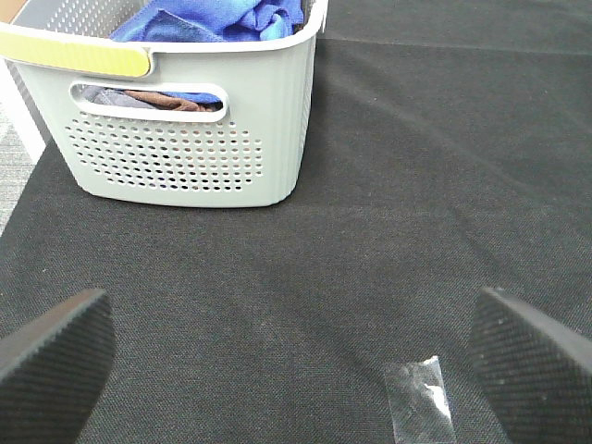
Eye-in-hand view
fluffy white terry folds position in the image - Not in this picture.
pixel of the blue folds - 213,18
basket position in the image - 185,157
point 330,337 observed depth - 37.8 cm.
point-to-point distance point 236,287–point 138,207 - 14.0 cm.
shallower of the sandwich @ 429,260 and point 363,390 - No sandwich in this image.
